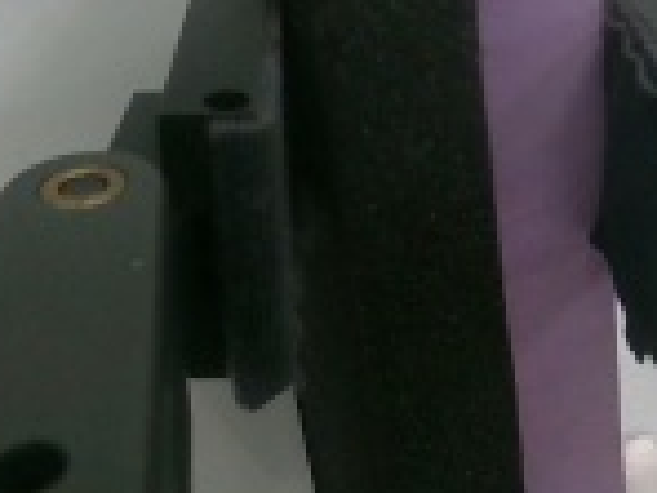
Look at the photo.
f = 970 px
Q: Would the purple eraser seen at (x=534, y=246) be more than 5 cm from the camera in this shot?
A: Yes B: No
A: A
Q: What's the z-distance of pixel (x=428, y=99) from the camera?
A: 2.8 cm B: 9.7 cm C: 5.2 cm
A: B
Q: Compute the depth of pixel (x=508, y=73) in camera coordinates.
A: 10.0 cm B: 14.4 cm C: 7.0 cm D: 4.9 cm
A: A
Q: What's the distance to pixel (x=632, y=228) from the camera position?
A: 9.9 cm B: 20.8 cm
A: A
Q: How far away does pixel (x=472, y=219) sit from the point where this was shot?
A: 10.2 cm B: 41.0 cm C: 20.4 cm D: 82.3 cm
A: A
Q: What's the as-the-crow-flies distance from the purple eraser seen at (x=534, y=246) to pixel (x=508, y=73) (centimetres)?
A: 2.0 cm
Q: I want the one farther from the camera, pixel (x=619, y=11) or pixel (x=162, y=6).
A: pixel (x=162, y=6) B: pixel (x=619, y=11)
A: A
